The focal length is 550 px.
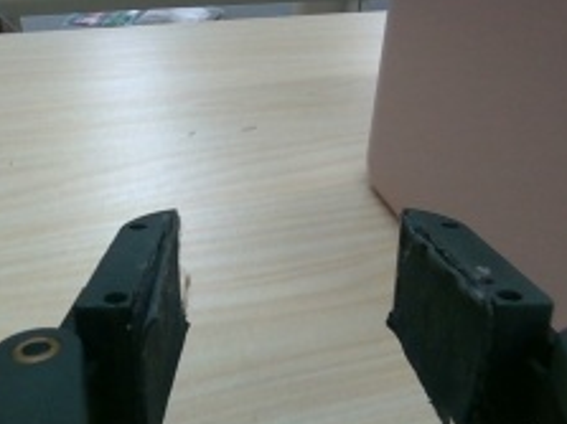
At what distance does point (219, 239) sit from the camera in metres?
0.237

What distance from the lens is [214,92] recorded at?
14.10 inches

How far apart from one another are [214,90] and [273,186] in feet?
0.390

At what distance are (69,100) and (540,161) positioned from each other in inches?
10.88

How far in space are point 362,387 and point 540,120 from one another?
0.099 m

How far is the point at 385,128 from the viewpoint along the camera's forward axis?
10.07 inches

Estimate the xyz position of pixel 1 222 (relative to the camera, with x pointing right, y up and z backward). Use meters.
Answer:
(-0.125, -0.005, -0.235)

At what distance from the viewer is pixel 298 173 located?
28.5 centimetres

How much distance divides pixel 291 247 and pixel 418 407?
0.280ft

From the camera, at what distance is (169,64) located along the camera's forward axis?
0.394 meters

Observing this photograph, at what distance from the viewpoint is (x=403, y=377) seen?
0.187 m

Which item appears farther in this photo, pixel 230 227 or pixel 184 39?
pixel 184 39

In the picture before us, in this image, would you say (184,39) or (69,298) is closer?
(69,298)

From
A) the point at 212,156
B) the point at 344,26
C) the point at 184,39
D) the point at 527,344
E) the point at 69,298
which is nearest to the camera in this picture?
the point at 527,344

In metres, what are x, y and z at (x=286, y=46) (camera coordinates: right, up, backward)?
(0.001, 0.130, -0.437)

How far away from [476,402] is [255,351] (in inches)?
4.72

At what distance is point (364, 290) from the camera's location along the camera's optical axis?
0.219 m

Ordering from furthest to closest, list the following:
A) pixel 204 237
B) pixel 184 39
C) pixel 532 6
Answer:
pixel 184 39
pixel 204 237
pixel 532 6

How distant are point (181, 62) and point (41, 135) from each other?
134mm

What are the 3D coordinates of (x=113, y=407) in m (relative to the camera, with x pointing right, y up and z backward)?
(-0.023, -0.026, -0.072)

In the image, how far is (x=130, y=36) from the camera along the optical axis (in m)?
0.440

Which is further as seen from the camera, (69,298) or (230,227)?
(230,227)

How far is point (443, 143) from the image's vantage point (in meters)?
0.214
